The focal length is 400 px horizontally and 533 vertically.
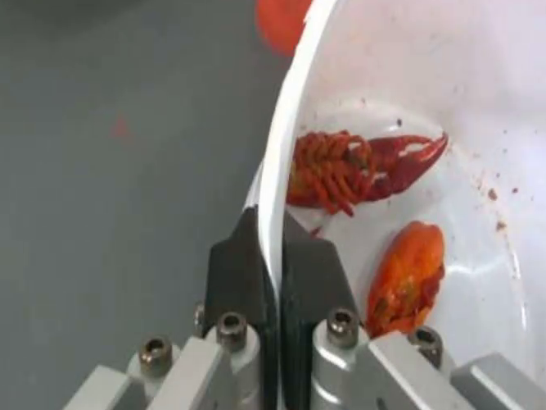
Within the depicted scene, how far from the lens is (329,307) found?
99 mm

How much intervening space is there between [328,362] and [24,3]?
281mm

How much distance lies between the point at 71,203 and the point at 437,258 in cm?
20.3

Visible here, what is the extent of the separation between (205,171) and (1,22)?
0.16m

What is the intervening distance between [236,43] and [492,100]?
0.16 metres

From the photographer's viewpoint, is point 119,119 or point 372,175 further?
point 119,119

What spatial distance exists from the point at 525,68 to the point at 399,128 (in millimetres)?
59

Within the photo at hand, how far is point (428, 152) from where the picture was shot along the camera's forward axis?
0.689ft

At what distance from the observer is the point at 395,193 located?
8.03 inches

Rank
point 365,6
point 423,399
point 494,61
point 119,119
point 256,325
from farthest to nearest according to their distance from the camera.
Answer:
1. point 119,119
2. point 494,61
3. point 365,6
4. point 256,325
5. point 423,399

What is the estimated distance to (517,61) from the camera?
0.19m

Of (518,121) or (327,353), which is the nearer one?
(327,353)

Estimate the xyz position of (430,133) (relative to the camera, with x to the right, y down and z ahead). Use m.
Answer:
(0.080, -0.028, 0.211)

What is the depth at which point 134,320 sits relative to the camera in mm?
217

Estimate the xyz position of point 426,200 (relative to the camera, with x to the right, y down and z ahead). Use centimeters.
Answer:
(7.8, -0.2, 21.2)

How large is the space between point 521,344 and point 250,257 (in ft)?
0.57

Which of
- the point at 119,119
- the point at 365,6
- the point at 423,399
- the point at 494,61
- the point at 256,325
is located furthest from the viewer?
the point at 119,119

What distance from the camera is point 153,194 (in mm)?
239

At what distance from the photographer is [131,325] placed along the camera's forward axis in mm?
216

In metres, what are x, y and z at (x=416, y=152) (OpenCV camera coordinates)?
(0.072, -0.020, 0.208)

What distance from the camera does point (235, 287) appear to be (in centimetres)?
10.3

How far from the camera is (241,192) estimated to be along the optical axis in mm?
252

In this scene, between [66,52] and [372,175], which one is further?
[66,52]
